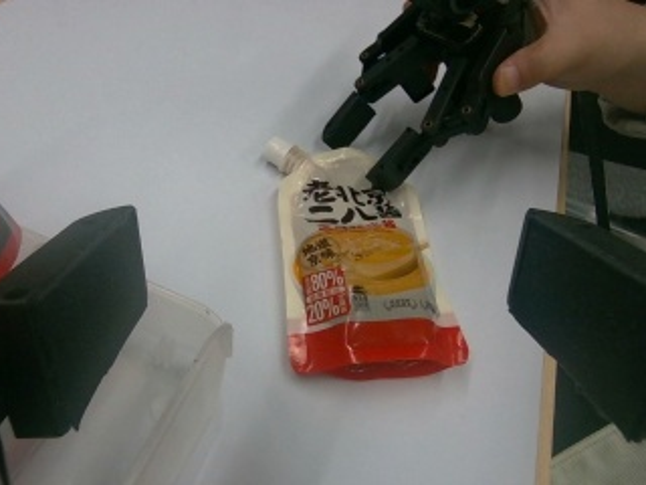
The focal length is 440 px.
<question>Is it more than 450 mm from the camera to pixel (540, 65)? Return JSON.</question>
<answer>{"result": false}</answer>
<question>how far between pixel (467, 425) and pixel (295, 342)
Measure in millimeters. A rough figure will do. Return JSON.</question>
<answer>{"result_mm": 91}</answer>
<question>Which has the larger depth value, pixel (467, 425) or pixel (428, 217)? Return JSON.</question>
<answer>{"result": "pixel (428, 217)"}</answer>
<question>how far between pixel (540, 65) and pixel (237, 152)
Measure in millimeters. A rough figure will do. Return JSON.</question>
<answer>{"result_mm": 195}</answer>
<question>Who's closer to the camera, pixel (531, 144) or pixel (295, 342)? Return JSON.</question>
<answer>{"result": "pixel (295, 342)"}</answer>
